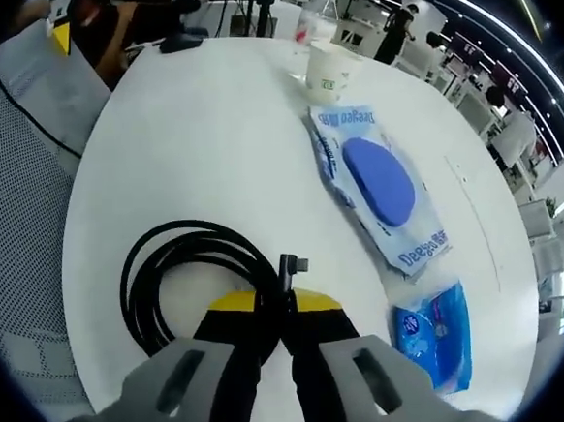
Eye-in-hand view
1. Let me know the depth of the red label at (302, 34). Answer in m.
about 0.218 m
2. distance from camera to the pale paper cup at (328, 73) (m)?
about 0.212 m
3. Compute the depth of the round white worktop at (204, 138) in camera coordinates. Answer in m.
about 0.192 m
4. what is distance of pixel (416, 328) to the camera
Answer in m.
about 0.126 m
